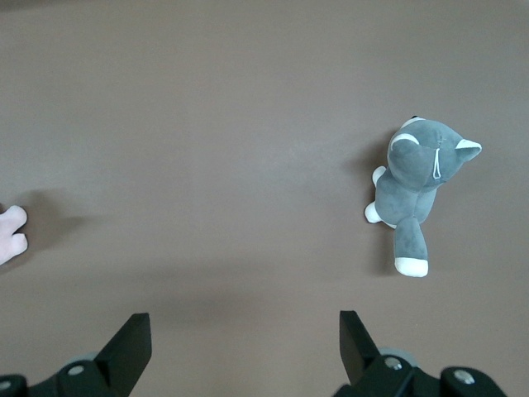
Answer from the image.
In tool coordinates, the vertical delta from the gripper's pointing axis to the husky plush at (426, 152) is 9.4cm up.
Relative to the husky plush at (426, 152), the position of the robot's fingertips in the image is lower.
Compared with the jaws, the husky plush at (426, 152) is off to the right.
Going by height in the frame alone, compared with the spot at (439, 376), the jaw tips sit higher.
